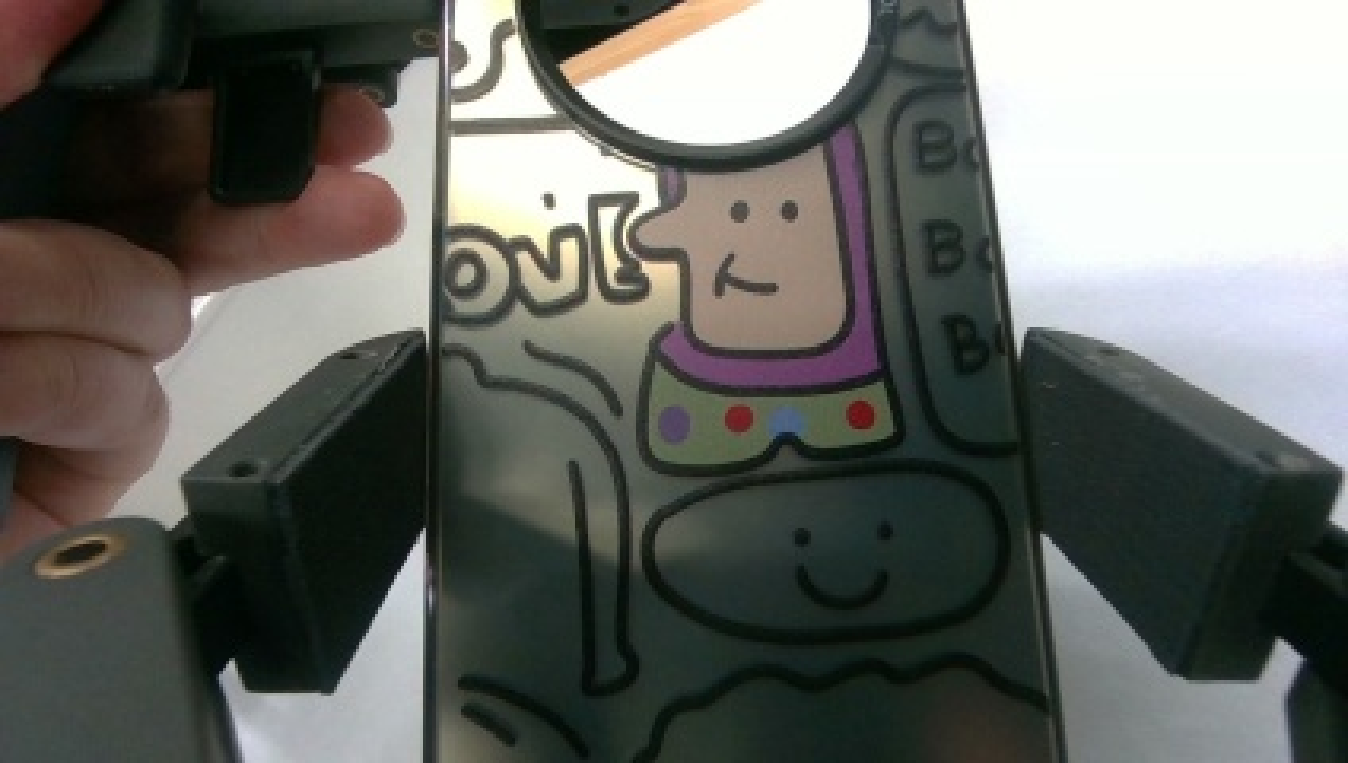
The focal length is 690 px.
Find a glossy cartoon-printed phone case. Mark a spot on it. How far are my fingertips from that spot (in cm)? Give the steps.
Where the fingertips would meet: pixel (727, 434), depth ≈ 11.2 cm
Glossy cartoon-printed phone case: pixel (735, 538), depth ≈ 9.4 cm
Forward = object depth − fingertip depth = 9.4 − 11.2 = -1.8 cm
Right of the fingertips ≈ 0.0 cm
Down from the fingertips ≈ 1.3 cm
Distance = √(forward² + right² + down²) = √((-1.8)² + 0.0² + 1.3²) = 2.2 cm
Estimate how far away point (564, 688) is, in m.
0.086
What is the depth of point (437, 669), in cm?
8.6
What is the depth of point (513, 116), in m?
0.098
